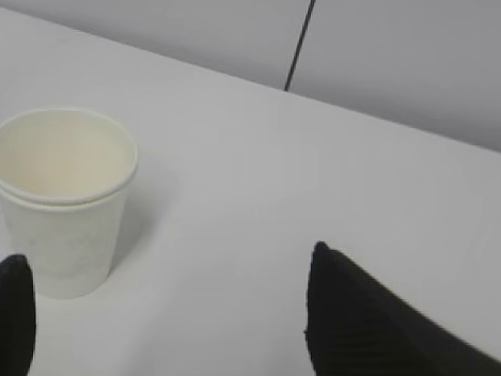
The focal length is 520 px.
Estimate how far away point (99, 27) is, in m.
0.543
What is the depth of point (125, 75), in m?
0.483
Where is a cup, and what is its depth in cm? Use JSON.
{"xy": [60, 163], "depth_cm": 28.8}
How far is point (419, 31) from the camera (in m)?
0.444
